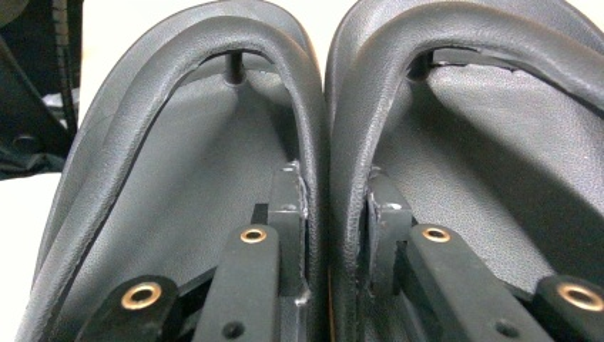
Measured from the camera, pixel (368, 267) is 9 centimeters away.
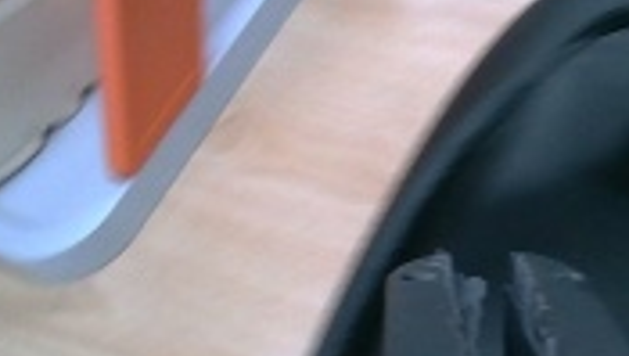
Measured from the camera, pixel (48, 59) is 22 centimeters away.
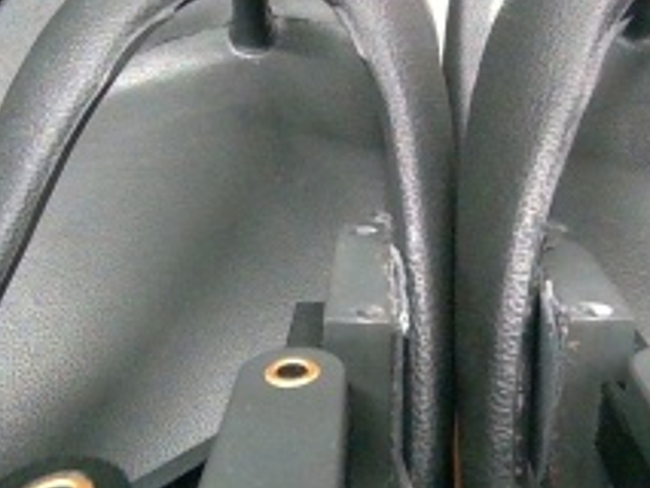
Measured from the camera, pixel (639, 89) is 15 centimeters away.
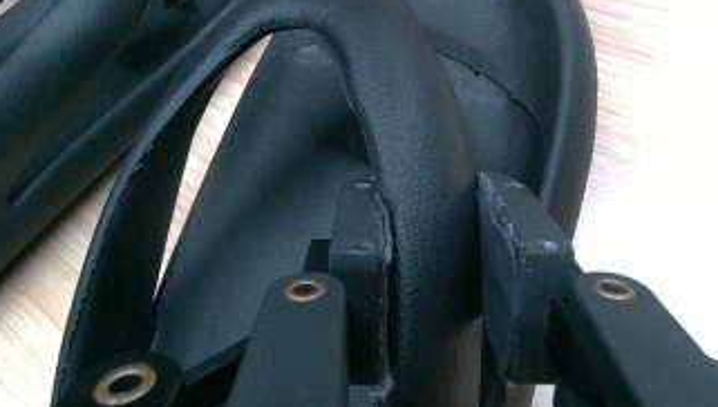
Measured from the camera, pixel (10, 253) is 20 centimeters away.
